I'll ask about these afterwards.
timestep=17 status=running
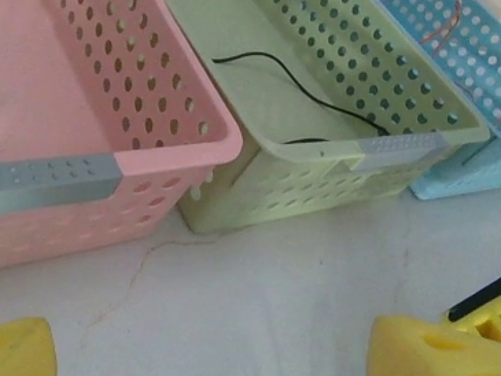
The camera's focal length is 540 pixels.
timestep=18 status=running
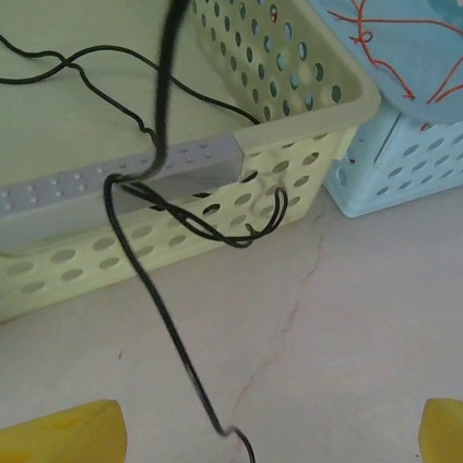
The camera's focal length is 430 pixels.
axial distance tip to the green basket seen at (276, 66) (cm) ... 16
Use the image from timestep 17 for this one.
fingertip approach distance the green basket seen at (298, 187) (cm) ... 17
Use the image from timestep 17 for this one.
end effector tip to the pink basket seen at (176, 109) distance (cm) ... 17
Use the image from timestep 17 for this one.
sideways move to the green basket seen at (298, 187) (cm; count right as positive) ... 5
